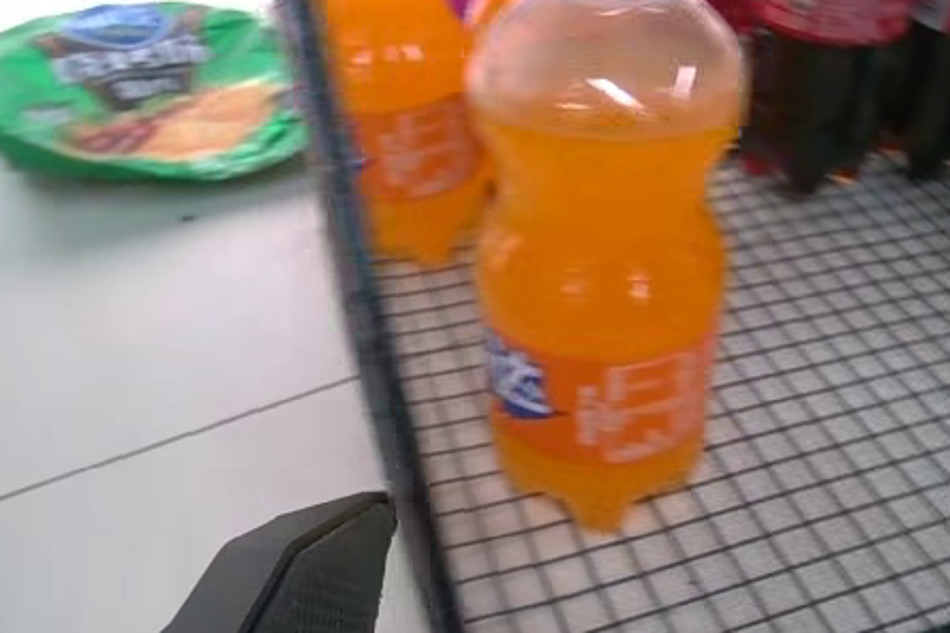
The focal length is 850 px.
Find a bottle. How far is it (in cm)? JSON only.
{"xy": [608, 75], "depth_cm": 16.2}
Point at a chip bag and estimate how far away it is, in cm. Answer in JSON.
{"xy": [146, 90], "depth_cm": 38.0}
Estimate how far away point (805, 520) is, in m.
0.240
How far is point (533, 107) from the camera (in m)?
0.163
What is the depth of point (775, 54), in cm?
32.6
